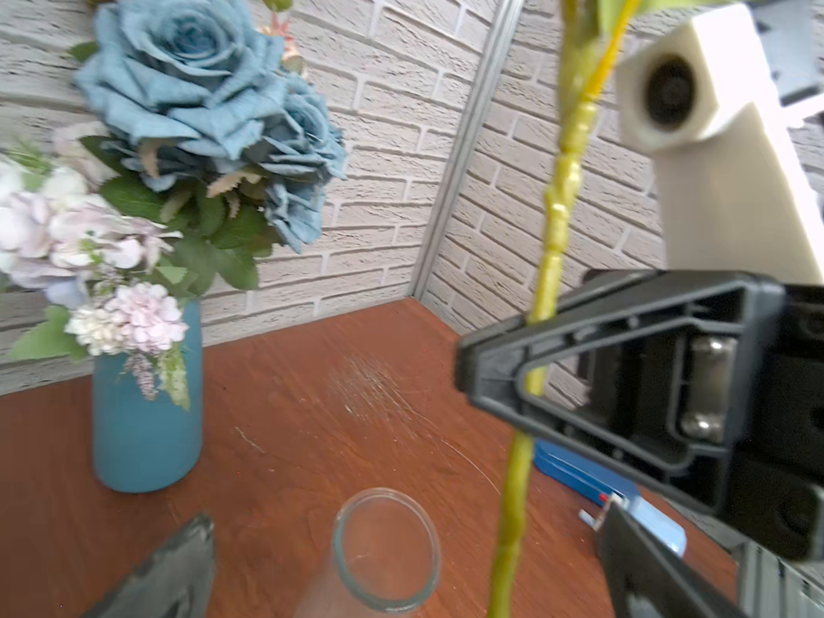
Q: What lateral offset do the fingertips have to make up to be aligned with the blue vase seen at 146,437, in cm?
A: Should be 24.4 centimetres left.
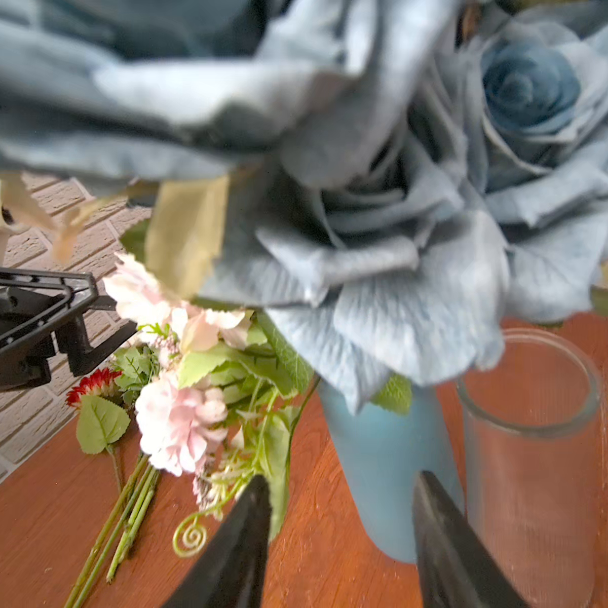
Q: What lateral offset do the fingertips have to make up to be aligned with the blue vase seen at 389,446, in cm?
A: Should be 3.3 centimetres right.
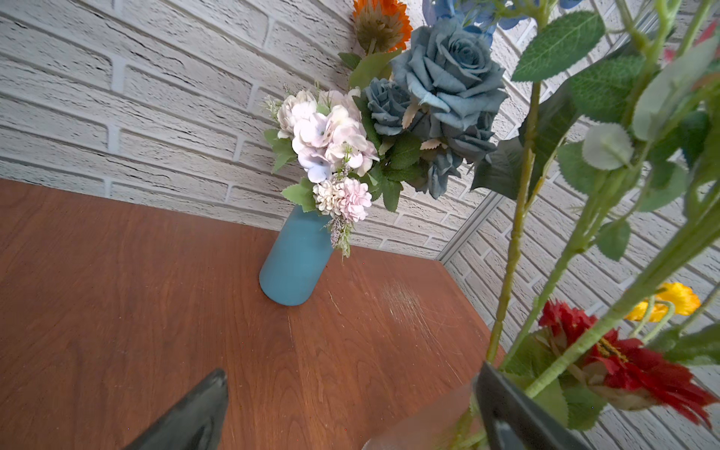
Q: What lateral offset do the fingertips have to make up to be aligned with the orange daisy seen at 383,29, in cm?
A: Should be 4.9 centimetres right.
